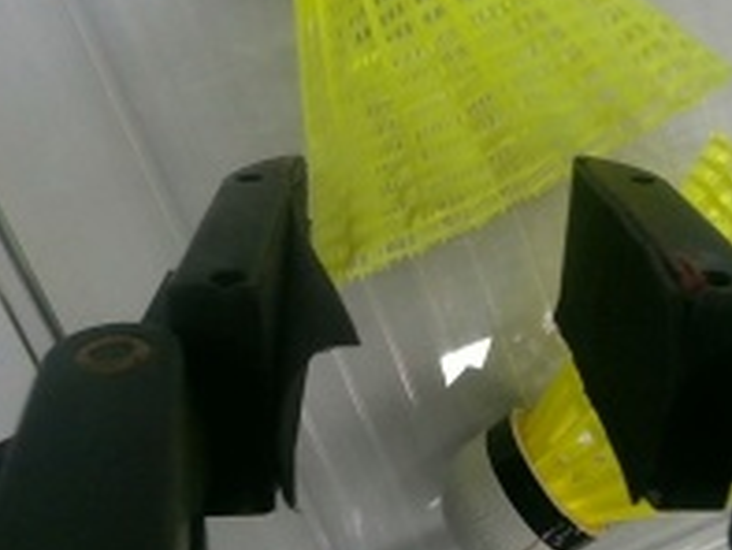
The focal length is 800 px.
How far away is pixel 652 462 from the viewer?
85mm

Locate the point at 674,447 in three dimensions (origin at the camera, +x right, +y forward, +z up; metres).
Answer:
(0.032, 0.083, -0.018)

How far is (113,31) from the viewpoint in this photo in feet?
0.461

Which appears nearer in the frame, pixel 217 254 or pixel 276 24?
pixel 217 254

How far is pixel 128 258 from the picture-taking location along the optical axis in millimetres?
149

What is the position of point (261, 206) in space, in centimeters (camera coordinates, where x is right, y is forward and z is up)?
(-1.2, 9.5, 0.8)

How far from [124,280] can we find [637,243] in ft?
0.319

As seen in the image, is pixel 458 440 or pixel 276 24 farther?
pixel 458 440

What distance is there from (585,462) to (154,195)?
8.9cm

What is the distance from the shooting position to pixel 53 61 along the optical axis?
0.462 ft

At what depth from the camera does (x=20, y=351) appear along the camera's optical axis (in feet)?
0.496

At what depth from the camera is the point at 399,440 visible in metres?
0.161

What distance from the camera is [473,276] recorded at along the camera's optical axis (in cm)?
15.5

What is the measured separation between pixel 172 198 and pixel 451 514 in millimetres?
76

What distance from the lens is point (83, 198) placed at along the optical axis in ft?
0.479

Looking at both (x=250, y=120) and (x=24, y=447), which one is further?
(x=250, y=120)

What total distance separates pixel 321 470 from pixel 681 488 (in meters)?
0.089
